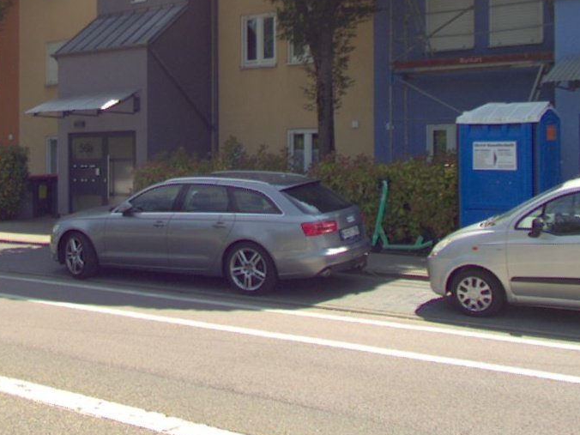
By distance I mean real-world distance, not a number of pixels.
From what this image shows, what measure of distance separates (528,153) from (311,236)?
404cm

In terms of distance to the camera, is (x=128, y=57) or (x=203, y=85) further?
(x=203, y=85)

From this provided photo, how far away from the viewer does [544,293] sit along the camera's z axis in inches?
381

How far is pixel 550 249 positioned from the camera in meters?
9.53

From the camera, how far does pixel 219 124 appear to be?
68.5ft

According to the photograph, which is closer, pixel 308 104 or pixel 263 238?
pixel 263 238

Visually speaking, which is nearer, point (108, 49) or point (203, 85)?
point (108, 49)

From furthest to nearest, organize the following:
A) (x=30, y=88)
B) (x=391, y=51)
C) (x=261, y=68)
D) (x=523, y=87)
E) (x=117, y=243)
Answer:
(x=30, y=88) → (x=261, y=68) → (x=391, y=51) → (x=523, y=87) → (x=117, y=243)

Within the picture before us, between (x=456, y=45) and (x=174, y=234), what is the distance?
8.90 m

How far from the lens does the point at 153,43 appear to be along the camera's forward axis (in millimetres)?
18896

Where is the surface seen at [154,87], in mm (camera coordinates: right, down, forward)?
(-3032, -2815, 18972)

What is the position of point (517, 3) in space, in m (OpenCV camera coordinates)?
(4.23, -4.00, 17.47)

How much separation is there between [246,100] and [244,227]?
9.83 metres

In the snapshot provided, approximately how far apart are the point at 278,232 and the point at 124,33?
10605 mm

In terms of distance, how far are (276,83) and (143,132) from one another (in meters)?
3.37

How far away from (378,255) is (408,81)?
20.9 ft

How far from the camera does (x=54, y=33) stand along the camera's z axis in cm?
2357

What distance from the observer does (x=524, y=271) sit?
967 centimetres

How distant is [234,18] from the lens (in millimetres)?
20551

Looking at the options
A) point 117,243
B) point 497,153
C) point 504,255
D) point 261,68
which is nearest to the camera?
point 504,255

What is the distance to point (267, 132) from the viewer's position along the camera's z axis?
66.5 feet

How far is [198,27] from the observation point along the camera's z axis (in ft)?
67.0

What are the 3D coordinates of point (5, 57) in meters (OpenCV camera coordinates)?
(-8.54, -4.69, 24.66)
